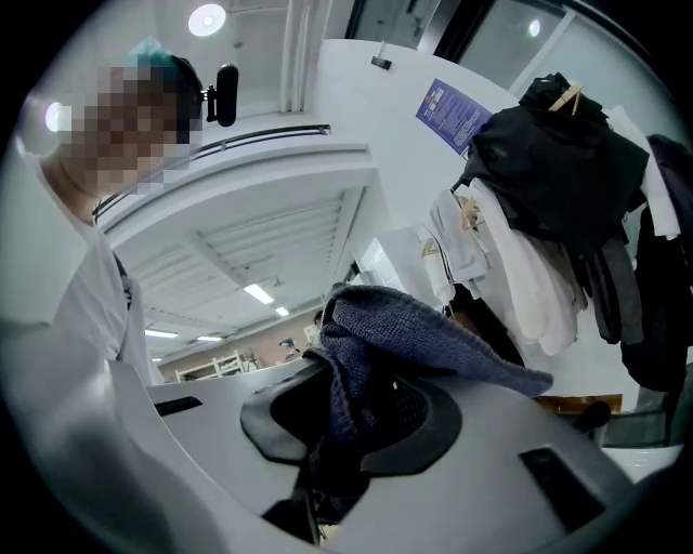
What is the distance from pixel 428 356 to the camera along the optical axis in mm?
79

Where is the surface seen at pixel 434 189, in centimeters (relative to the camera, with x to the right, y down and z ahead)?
(53.3, -56.5, 94.9)

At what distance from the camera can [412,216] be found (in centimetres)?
123.7

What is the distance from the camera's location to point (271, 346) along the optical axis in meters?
4.850

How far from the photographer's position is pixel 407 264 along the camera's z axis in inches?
44.90

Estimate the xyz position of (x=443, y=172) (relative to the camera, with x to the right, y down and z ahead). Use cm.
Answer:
(55.0, -63.3, 84.0)

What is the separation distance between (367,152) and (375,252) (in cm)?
107.3

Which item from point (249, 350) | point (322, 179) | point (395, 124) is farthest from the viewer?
point (249, 350)

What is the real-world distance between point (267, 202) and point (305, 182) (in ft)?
1.242

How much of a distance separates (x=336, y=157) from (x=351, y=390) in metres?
1.703

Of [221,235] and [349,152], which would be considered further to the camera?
[221,235]

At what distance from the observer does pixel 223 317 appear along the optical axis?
3502 mm

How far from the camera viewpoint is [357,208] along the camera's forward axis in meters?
1.975

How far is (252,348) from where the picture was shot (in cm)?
466.5

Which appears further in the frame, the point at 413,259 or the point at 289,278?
the point at 289,278

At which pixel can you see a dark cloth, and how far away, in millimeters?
[417, 347], 80 millimeters

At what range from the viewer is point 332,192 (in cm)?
184.5

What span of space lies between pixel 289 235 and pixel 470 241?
7.279 ft
